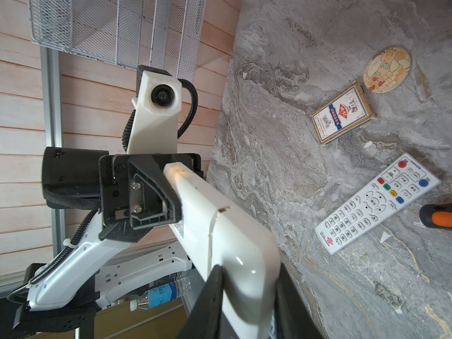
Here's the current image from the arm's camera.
Q1. Exercise: find the lateral displacement from the fingertips to the round cartoon-printed disc. In cm, please.
A1. 20.8 cm to the right

Q2. Should the jaws be shifted right to match up with the remote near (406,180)? Answer yes or no.
A2. yes

Q3. Along the gripper's pointing direction, would the remote lie beyond a 10 cm advance? Answer yes or no.
A3. yes

Q4. What vertical correction in the tool frame aligns the tool tip with the round cartoon-printed disc? In cm, please.
A4. 8.2 cm up

